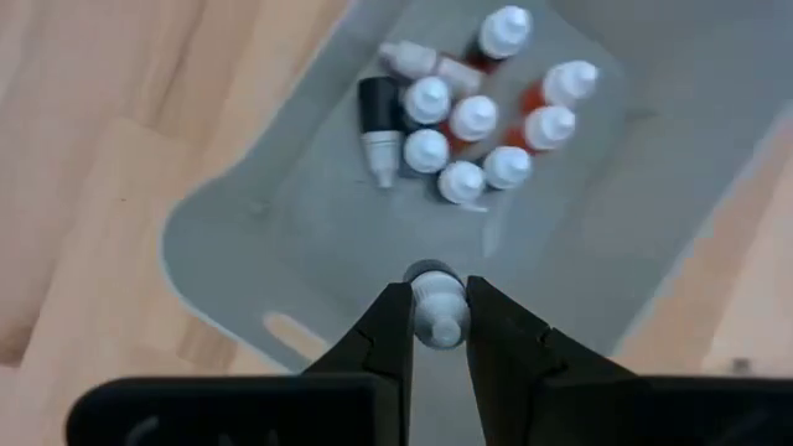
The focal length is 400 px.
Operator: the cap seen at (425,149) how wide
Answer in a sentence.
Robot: The cap seen at (425,149) is approximately 2.1 cm in width.
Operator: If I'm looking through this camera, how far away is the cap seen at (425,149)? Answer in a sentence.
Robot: The depth of the cap seen at (425,149) is 17.4 cm.
